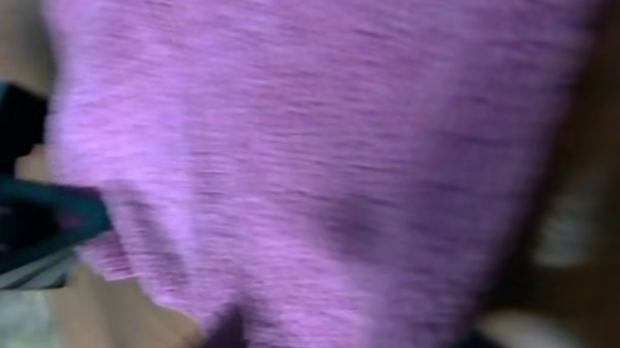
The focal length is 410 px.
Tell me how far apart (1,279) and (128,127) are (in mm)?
124

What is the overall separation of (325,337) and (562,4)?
90 millimetres

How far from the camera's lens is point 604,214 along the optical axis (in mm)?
76

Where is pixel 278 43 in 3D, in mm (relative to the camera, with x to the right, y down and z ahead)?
(-8, -33, 105)

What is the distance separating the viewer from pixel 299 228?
11.0 centimetres

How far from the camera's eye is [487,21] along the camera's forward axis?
0.070 metres

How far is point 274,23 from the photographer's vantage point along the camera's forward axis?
0.343 ft

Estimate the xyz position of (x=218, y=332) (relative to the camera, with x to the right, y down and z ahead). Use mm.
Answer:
(-18, 30, 78)

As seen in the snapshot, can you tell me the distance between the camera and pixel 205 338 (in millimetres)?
76

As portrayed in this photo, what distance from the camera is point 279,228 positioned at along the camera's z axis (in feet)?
0.385

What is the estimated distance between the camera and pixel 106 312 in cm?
36.8

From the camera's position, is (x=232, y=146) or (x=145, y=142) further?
(x=145, y=142)

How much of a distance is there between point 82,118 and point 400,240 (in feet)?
0.573

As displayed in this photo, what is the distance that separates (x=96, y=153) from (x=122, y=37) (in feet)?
0.209

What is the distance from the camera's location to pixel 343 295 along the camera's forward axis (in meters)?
0.102

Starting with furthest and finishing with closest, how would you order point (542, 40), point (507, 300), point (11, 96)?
point (11, 96), point (507, 300), point (542, 40)

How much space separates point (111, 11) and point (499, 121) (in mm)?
151

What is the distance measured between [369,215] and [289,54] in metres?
0.045

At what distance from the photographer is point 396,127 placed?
8.6 centimetres

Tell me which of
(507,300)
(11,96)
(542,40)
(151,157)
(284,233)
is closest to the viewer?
(542,40)

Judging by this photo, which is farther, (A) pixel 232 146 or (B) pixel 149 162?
(B) pixel 149 162

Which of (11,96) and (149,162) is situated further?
(11,96)

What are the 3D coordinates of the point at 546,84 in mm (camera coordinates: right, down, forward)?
(43, -16, 72)
